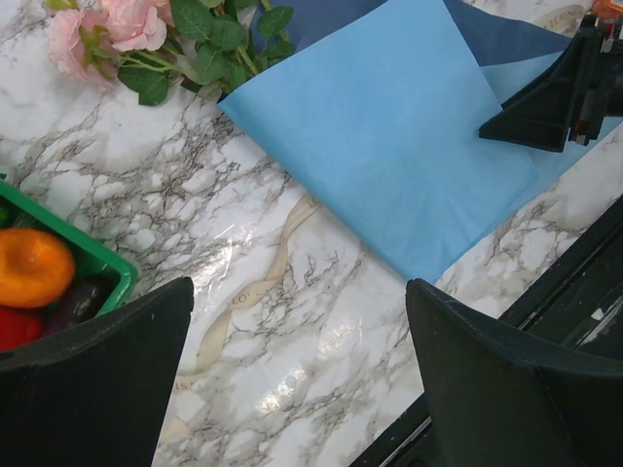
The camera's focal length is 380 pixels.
object length the big green leaf @ 150,83 (millimetres) = 54
the big green leaf @ 150,83 measured width (millimetres) = 36
distance between the pink rose @ 134,26 and the big green leaf @ 150,83 (millimetres) = 58
